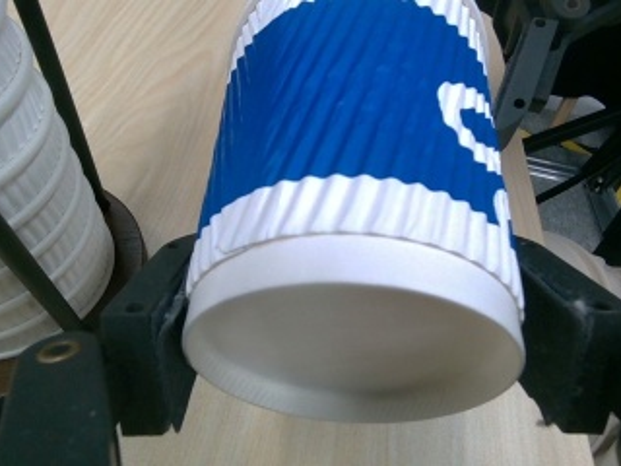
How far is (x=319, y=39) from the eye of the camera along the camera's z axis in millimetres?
74

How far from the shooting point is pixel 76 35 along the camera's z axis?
30.3 centimetres

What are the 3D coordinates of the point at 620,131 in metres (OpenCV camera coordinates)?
(0.905, -0.298, 1.228)

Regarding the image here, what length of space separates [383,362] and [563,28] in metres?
0.12

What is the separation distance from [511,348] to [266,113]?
0.05 metres

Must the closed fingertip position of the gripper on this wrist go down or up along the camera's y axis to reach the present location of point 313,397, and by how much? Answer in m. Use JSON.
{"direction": "down", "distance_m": 0.024}

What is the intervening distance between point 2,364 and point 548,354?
17.4cm

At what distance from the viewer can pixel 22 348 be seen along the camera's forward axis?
151 mm

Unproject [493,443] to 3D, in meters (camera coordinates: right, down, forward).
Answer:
(0.075, 0.086, 0.170)

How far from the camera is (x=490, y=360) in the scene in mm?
64

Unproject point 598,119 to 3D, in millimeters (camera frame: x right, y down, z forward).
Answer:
(846, -333, 1233)

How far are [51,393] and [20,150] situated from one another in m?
0.09

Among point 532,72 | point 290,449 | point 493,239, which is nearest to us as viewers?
point 493,239

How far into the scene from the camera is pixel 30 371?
0.05 m

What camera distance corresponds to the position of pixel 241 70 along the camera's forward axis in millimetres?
83

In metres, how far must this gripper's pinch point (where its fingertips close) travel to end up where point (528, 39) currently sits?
0.09

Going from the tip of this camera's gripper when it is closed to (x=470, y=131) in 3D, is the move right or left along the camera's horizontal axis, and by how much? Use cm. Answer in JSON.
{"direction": "right", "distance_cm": 1.8}

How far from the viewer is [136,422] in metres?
0.07

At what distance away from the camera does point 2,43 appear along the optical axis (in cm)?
10.1

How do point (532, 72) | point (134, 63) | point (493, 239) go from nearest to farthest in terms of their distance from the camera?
point (493, 239), point (532, 72), point (134, 63)

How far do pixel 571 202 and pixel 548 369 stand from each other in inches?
54.53

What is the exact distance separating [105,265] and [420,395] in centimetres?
14.0

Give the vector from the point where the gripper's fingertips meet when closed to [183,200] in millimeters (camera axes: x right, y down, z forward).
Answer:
(-76, -25, 111)

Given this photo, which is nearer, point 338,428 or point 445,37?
point 445,37

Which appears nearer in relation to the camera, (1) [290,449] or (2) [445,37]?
(2) [445,37]

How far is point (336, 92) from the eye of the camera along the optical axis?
2.62 inches

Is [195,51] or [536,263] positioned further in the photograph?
[195,51]
